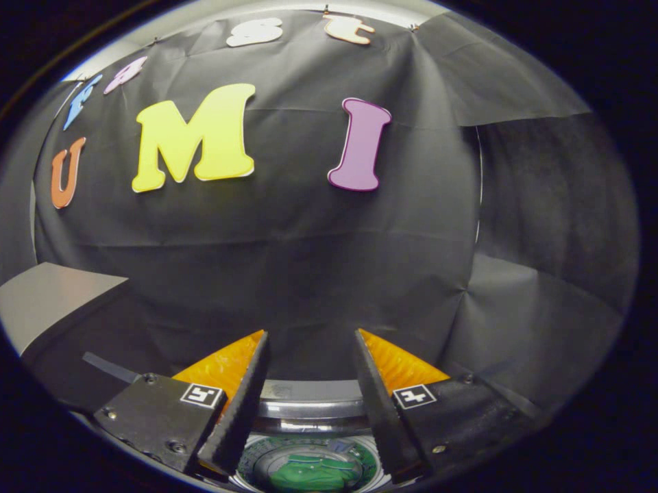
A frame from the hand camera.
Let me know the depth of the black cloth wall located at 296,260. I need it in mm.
591 mm
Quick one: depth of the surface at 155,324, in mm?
542 mm
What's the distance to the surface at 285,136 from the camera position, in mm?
471 mm
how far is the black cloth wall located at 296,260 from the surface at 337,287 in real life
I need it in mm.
160 mm
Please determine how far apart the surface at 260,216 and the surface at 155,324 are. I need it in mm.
589 mm
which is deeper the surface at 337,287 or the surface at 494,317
the surface at 337,287
